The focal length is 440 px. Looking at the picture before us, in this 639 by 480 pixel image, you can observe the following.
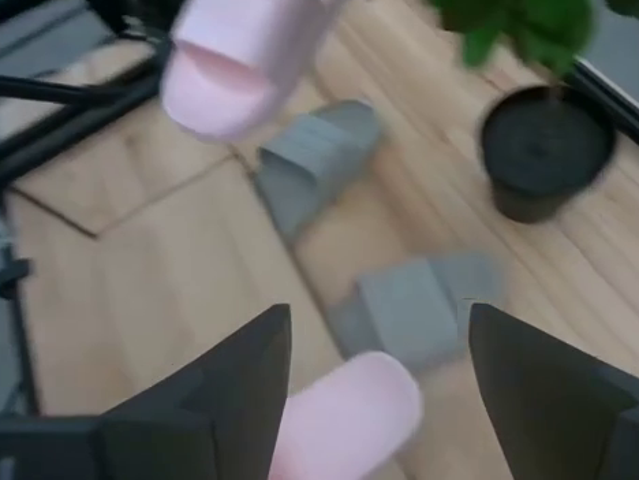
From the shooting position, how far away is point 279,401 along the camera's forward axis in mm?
91

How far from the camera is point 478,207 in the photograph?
0.48 meters

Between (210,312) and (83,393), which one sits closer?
(210,312)

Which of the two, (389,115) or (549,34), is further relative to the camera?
(389,115)

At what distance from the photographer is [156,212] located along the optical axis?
541 mm

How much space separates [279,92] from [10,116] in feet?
2.21

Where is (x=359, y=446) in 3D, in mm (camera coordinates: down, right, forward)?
(162, 32, 344)

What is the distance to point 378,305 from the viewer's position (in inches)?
15.88

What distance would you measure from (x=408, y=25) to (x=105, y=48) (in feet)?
1.70

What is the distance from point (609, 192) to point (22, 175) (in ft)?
2.65

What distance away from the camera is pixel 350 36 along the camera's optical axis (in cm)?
64.8

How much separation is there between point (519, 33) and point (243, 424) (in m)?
0.21

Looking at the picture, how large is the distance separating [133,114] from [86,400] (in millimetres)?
418

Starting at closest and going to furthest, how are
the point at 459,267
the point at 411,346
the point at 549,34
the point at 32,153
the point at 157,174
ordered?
the point at 549,34 < the point at 411,346 < the point at 459,267 < the point at 157,174 < the point at 32,153

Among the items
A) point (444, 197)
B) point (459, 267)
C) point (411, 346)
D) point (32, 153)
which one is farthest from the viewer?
point (32, 153)

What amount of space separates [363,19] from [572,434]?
2.271 feet

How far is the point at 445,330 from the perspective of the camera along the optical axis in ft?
1.27

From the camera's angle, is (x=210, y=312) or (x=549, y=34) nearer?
(x=549, y=34)

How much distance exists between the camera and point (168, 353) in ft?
1.50

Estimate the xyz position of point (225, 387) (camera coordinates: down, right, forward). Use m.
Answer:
(0.021, -0.013, 0.065)

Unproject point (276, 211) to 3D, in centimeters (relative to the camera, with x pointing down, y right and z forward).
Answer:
(-3.3, -4.9, 51.7)

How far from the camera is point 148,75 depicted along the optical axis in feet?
2.33

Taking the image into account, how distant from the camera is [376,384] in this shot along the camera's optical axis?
356 millimetres
